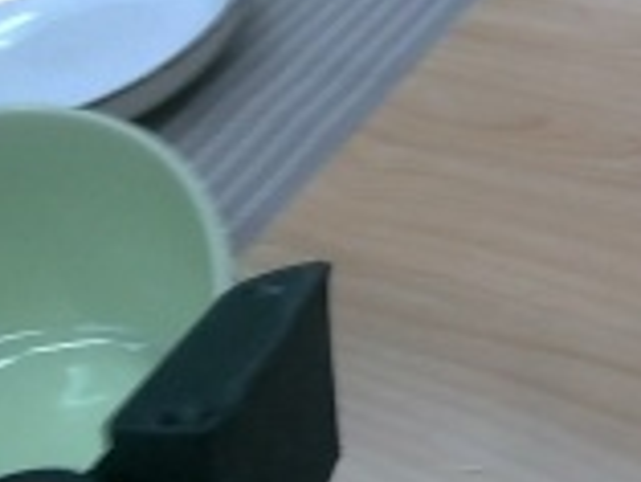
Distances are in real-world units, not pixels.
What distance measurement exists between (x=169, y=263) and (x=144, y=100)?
189 mm

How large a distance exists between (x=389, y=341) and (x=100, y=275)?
0.10 meters

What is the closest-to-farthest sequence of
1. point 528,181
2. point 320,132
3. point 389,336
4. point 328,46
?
1. point 389,336
2. point 528,181
3. point 320,132
4. point 328,46

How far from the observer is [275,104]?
0.38 meters

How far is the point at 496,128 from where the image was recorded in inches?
13.25

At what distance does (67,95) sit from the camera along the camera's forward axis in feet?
1.36

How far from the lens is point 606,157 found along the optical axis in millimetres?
310

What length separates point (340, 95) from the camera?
1.230 feet

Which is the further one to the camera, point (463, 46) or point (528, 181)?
point (463, 46)

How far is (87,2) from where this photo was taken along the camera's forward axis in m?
0.47

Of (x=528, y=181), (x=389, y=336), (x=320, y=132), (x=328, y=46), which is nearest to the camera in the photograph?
(x=389, y=336)

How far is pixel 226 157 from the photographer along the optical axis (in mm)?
365

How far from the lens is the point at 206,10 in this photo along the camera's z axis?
43.1 centimetres

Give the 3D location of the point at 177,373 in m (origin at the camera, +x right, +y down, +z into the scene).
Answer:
(-0.012, 0.011, 0.080)

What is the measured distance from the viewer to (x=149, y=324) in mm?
206

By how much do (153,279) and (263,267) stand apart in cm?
12.0

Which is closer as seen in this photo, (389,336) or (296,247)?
(389,336)

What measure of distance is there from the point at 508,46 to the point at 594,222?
0.11 meters

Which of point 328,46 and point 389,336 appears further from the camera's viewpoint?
point 328,46

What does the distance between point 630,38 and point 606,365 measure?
0.17 m

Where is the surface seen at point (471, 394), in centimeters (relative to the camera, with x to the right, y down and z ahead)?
(4.4, 4.5, 25.8)

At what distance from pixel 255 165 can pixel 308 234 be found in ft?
0.16

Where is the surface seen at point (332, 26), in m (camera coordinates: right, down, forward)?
(0.007, -0.097, 0.415)
